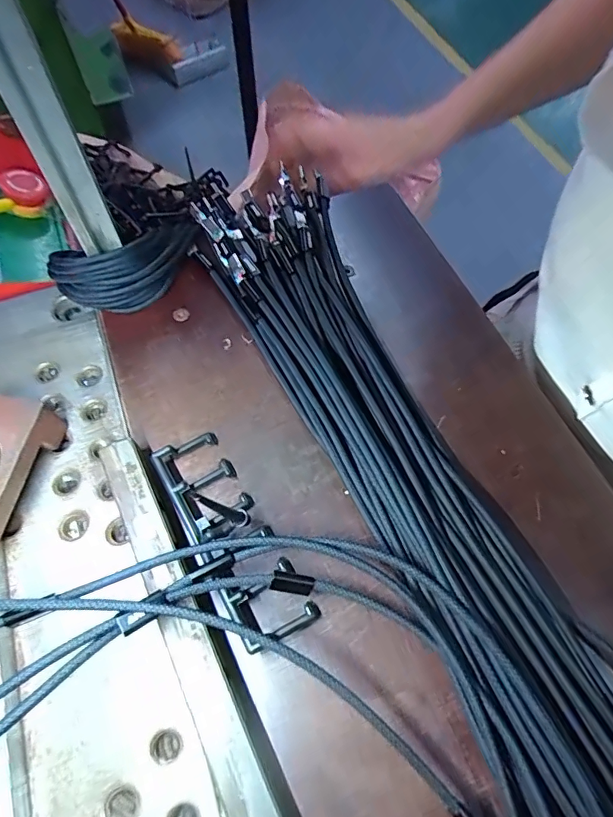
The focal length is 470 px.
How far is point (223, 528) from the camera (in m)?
0.22
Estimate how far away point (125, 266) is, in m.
0.27
